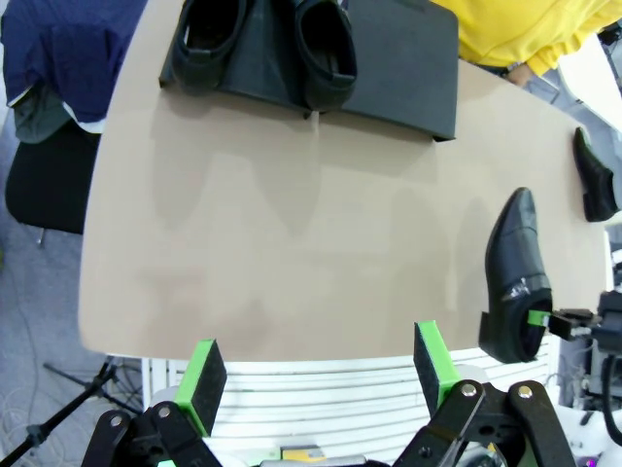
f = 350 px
Q1. Depth estimate for the spot at column 19, row 253, please. Answer in centimeters. Use a full sentence.
A1. The range from the camera to the spot at column 19, row 253 is 106.3 centimetres.

Q2. What distance is the spot at column 23, row 262 from the camera at in centimeters? Use a full sentence.
A2. The distance from the camera to the spot at column 23, row 262 is 106.4 centimetres.

Q3. Compared with the spot at column 552, row 53, is the spot at column 225, row 172 farther from the camera?
A3. No.

